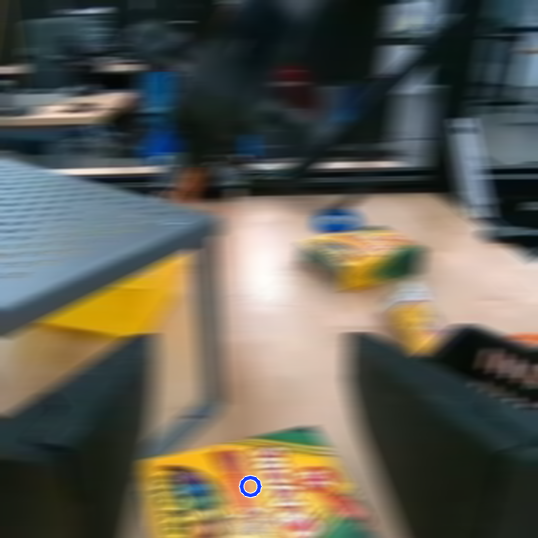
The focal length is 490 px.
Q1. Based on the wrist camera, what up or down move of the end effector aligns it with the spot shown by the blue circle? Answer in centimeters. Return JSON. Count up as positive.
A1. {"up_cm": -12.9}

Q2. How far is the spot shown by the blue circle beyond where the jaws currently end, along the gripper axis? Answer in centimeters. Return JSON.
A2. {"result_cm": 9.6}

